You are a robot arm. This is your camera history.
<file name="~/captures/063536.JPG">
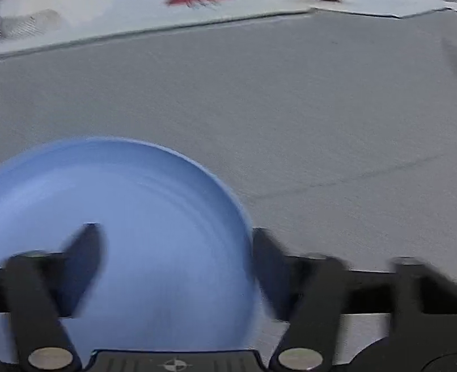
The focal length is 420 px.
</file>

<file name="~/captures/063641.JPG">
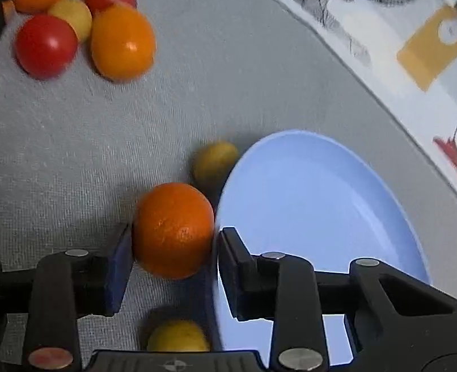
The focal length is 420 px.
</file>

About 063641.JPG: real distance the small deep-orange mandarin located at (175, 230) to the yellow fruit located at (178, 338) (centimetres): 5.0
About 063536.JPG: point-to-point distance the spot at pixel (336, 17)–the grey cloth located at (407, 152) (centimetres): 18.7
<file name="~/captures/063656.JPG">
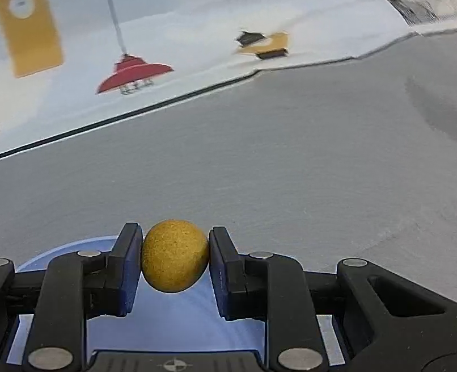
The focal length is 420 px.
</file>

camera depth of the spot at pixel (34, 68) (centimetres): 43.4
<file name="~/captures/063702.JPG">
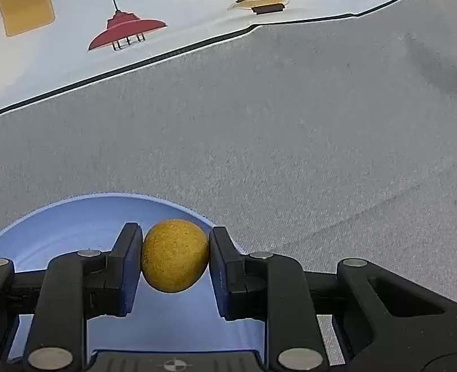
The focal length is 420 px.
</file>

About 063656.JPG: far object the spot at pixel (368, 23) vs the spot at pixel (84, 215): spot at pixel (368, 23)
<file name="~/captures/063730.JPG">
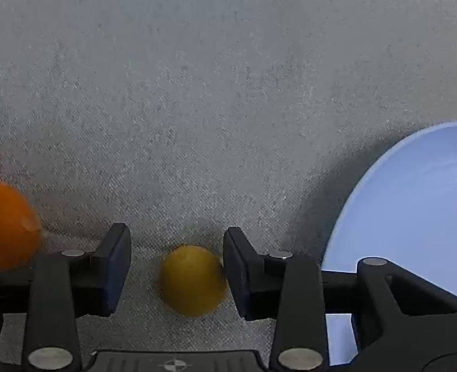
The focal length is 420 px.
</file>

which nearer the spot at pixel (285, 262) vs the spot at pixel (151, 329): spot at pixel (285, 262)
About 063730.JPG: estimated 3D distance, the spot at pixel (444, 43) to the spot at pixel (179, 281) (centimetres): 23.0
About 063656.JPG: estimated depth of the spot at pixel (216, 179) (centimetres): 32.9
